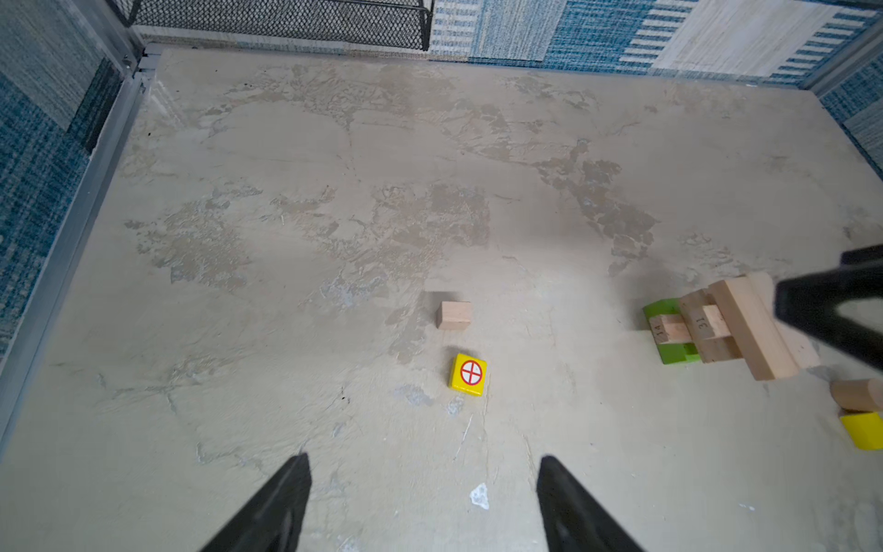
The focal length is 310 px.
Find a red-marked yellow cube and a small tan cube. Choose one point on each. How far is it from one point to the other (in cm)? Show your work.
Red-marked yellow cube: pixel (470, 369), depth ~ 28.7 cm
Small tan cube: pixel (455, 311), depth ~ 29.7 cm
Gap across the image ~ 5.0 cm
Depth gap = 29.7 - 28.7 = 1.0 cm
Straight-line distance = sqrt(gap across the image**2 + depth gap**2) = sqrt(5.0**2 + 1.0**2) = 5.1 cm
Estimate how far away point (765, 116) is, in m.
0.53
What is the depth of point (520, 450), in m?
0.28
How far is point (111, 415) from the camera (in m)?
0.26
